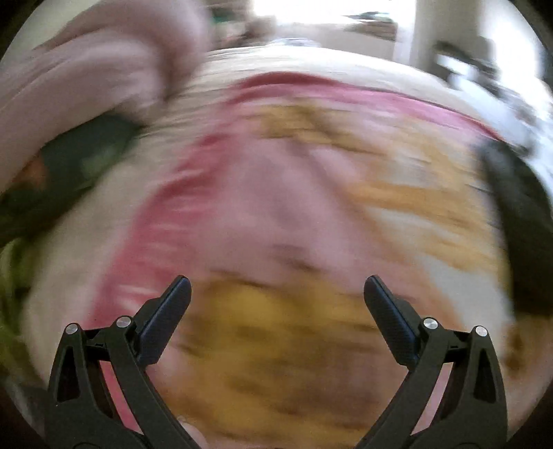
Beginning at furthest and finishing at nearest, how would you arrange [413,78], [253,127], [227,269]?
[413,78] → [253,127] → [227,269]

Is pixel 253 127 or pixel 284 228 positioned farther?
pixel 253 127

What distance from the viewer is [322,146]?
0.983ft

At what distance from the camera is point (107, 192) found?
0.29 metres

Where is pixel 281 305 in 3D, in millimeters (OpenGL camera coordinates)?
(4, -70, -165)

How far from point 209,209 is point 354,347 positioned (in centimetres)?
20.4

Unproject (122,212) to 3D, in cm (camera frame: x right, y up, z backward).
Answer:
(-23.1, 1.2, -26.1)

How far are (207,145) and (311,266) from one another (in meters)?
0.25

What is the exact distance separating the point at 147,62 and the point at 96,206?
33.7cm

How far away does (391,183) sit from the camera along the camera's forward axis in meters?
0.25

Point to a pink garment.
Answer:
(93, 76)

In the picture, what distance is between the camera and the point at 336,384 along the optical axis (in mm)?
120

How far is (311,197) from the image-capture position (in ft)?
0.78

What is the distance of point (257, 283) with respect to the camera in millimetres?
179

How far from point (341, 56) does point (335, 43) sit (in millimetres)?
1455

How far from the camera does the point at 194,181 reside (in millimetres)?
264

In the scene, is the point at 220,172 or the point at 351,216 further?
the point at 220,172

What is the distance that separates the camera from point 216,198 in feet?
0.81
